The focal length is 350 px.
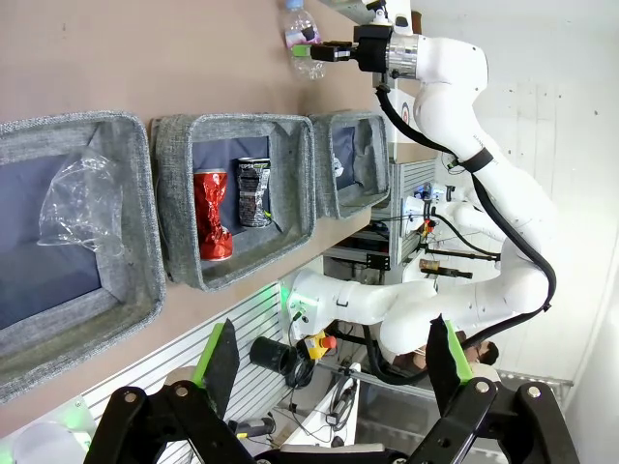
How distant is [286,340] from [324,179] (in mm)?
542

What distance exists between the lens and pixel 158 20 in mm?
366

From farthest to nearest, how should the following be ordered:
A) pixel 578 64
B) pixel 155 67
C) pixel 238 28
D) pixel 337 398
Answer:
pixel 578 64
pixel 337 398
pixel 238 28
pixel 155 67

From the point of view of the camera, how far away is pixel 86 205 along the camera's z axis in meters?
0.332

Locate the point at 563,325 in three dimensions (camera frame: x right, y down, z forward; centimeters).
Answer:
(277.2, 97.0, 308.4)

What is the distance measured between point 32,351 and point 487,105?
3812mm

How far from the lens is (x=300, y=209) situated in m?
0.641

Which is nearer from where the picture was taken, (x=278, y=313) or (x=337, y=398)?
(x=278, y=313)

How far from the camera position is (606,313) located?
2.598m

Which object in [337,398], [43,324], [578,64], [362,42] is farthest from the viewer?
[578,64]

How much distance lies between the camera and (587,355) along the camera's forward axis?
283.3 centimetres

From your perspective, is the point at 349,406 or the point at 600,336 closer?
the point at 349,406

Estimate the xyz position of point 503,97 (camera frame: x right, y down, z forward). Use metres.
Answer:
(1.945, -1.430, 3.001)

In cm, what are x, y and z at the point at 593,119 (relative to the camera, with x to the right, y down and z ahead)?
(281.1, -118.3, 254.2)

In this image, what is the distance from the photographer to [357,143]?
90.0 cm

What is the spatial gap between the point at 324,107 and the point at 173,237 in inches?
19.55

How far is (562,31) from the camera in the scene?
245.9 cm

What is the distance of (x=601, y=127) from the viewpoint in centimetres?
250.7

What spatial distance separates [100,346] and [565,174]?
12.531 feet

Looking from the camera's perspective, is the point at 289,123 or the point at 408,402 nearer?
the point at 289,123

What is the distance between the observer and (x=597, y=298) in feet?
9.233

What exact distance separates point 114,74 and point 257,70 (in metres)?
0.274

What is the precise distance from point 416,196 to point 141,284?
198.9cm
